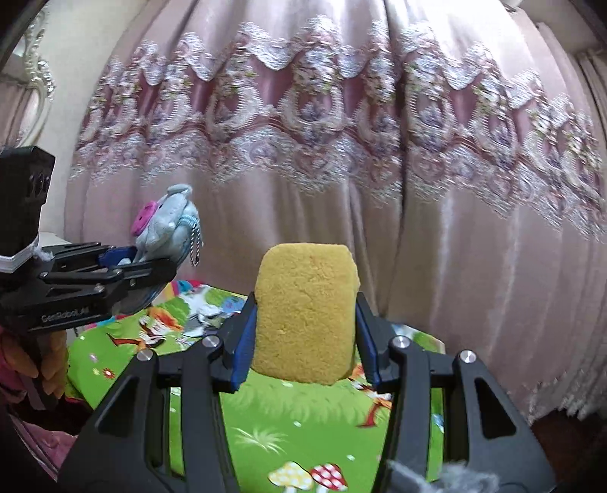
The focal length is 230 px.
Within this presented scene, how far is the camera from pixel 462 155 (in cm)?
58.5

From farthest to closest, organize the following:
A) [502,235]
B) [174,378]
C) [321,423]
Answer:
1. [502,235]
2. [321,423]
3. [174,378]

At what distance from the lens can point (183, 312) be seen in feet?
2.230

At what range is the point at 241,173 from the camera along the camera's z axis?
68.6cm

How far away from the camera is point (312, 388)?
0.443m

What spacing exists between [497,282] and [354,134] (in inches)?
26.05

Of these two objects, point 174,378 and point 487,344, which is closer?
point 174,378

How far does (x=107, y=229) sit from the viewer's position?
2.113 feet

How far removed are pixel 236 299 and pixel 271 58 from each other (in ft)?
2.865

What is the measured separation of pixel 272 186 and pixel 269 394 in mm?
573

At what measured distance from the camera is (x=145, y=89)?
0.630 meters

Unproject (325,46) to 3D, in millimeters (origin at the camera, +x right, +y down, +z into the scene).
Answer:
(61, -611, 561)

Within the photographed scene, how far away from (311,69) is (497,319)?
0.992 metres

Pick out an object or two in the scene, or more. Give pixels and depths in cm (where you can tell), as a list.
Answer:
- green cartoon-print cloth (303, 424): 32.4 cm
- plush toy (163, 227): 13.7 cm
- pink lace-trimmed curtain (341, 151)
- yellow sponge (305, 311): 9.6 cm

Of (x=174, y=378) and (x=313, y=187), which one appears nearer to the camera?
(x=174, y=378)

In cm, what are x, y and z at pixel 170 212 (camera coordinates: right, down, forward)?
(-9.8, -1.7, 14.7)

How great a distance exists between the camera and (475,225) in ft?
1.831

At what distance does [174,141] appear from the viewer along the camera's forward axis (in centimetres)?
68.1
